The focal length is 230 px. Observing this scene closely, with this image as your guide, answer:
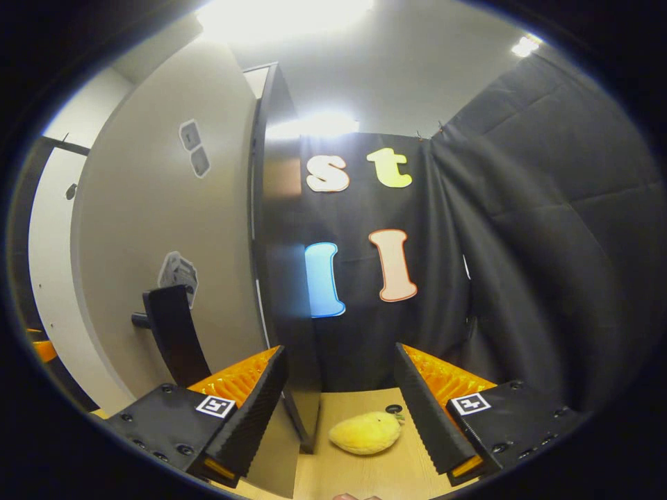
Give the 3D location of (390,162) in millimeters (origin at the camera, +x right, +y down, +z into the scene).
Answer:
(286, -501, 1012)

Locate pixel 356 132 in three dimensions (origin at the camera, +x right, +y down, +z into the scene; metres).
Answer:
(0.121, -0.742, 1.073)

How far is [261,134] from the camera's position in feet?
0.943

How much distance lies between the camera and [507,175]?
21.57 inches

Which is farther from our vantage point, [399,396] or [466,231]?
[466,231]

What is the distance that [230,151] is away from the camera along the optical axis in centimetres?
22.8

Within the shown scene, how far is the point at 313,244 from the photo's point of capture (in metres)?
0.807

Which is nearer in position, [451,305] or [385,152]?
[451,305]

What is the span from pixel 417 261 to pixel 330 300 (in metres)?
0.408

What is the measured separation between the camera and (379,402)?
58.6 cm

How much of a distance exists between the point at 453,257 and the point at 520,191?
0.447m

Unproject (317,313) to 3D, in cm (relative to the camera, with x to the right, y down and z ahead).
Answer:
(-5.7, 24.7, 72.9)

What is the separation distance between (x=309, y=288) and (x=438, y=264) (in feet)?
1.818

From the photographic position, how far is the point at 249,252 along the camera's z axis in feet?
0.921

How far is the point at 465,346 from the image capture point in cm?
74.2

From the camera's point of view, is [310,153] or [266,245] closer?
[266,245]

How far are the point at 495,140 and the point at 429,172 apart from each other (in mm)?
456

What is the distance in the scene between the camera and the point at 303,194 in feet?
2.831

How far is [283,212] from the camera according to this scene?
15.19 inches

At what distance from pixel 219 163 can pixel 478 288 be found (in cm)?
92.4

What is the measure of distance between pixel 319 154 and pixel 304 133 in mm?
177

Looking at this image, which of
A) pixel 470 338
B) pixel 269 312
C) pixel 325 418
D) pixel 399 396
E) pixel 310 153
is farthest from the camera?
pixel 310 153

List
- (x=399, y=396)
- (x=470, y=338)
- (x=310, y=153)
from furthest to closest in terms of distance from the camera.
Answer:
(x=310, y=153) > (x=470, y=338) > (x=399, y=396)
